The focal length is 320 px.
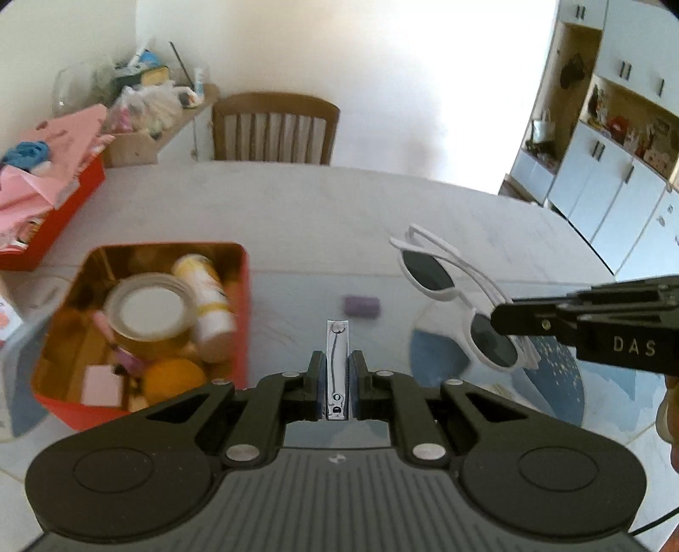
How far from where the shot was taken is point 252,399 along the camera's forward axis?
0.272 ft

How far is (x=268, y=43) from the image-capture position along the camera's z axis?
858 millimetres

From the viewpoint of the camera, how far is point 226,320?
0.815ft

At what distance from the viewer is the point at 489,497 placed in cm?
4.3

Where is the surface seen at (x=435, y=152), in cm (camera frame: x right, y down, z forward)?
(42.5, -55.2, 122.3)

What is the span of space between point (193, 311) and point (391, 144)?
3.849ft

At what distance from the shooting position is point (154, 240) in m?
0.383

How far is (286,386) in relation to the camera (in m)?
0.097

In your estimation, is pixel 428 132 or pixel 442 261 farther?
pixel 428 132

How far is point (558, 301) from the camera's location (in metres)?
0.136

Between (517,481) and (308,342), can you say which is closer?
(517,481)

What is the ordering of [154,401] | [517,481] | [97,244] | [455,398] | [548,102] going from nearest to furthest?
[517,481], [455,398], [154,401], [97,244], [548,102]

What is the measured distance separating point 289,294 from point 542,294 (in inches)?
14.70

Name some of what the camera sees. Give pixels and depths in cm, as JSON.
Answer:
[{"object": "nail clipper", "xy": [337, 360], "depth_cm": 12.7}, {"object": "purple block", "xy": [362, 306], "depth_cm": 33.7}, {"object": "red tin", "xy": [244, 305], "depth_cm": 26.0}]

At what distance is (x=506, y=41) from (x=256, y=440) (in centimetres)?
145.3

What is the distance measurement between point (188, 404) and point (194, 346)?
17.4 centimetres

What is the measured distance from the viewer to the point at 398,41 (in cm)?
88.7

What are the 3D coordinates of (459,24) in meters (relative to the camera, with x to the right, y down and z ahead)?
(0.463, -0.964, 0.823)
